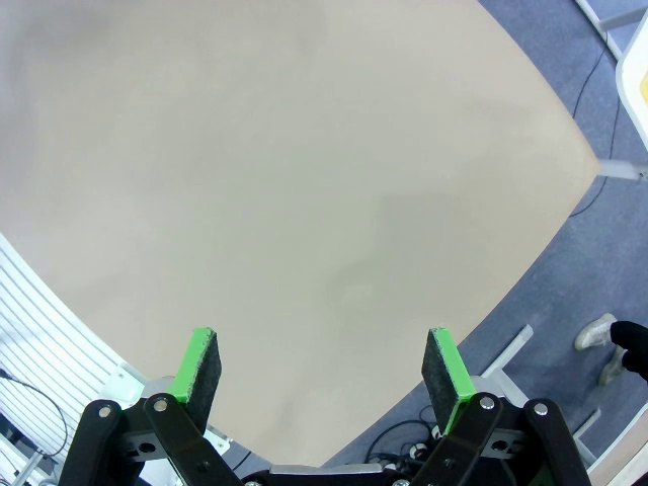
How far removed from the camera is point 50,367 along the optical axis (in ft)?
1.75

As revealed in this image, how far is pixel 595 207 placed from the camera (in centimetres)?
134.9

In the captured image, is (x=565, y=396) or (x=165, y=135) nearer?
(x=165, y=135)

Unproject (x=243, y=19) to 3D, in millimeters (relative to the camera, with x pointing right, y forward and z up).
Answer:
(-85, 326, 240)

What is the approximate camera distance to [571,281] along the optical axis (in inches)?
55.79

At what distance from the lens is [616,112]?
1.24 metres

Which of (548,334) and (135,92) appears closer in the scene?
(135,92)

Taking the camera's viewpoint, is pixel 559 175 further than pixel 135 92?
Yes

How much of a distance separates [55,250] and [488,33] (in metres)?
0.57

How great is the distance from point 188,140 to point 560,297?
5.412 ft

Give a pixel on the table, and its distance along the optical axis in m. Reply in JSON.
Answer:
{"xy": [305, 152], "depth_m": 0.363}

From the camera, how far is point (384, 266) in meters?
0.40

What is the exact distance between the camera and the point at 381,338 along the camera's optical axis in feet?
1.36

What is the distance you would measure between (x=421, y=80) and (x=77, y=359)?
68.1cm

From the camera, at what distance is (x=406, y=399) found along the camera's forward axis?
1.47 m

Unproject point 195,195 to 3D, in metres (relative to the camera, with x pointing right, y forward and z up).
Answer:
(-0.134, 0.362, 0.056)

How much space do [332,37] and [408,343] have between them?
35.2 centimetres

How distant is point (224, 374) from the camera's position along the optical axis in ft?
1.34
